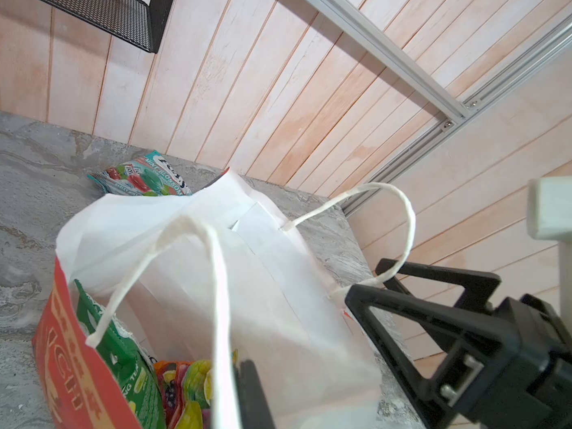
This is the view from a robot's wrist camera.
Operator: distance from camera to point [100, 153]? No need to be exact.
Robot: About 456 mm from the camera.
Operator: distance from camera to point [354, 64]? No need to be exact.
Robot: About 584 mm from the camera.
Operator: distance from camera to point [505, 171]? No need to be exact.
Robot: About 723 mm from the camera.
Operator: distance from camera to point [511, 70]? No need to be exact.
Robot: About 714 mm from the camera.
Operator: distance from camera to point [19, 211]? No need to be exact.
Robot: About 323 mm from the camera.
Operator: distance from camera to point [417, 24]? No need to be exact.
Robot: About 566 mm from the camera.
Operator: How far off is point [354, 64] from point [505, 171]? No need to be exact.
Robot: Estimated: 427 mm.
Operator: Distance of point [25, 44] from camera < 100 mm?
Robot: No
